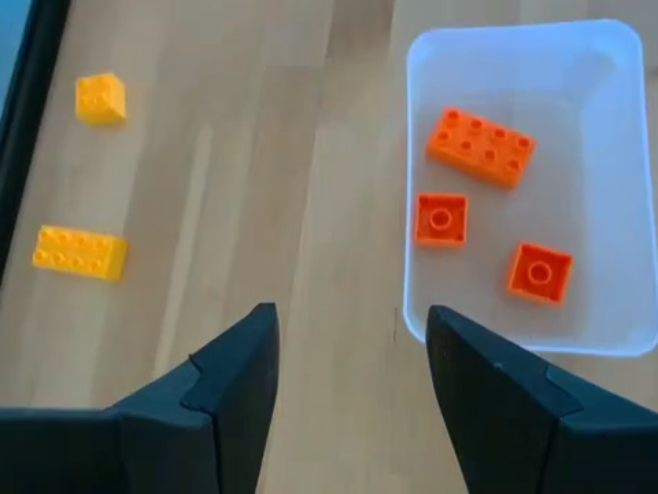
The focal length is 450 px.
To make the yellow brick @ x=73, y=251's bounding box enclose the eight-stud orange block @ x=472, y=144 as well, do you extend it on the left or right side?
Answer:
right
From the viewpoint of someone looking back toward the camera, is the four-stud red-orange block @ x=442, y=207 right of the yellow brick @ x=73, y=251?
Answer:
no
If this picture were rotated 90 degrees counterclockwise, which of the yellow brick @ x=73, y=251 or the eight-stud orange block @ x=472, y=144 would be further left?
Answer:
the eight-stud orange block
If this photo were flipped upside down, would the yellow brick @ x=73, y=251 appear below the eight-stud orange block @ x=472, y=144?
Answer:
no
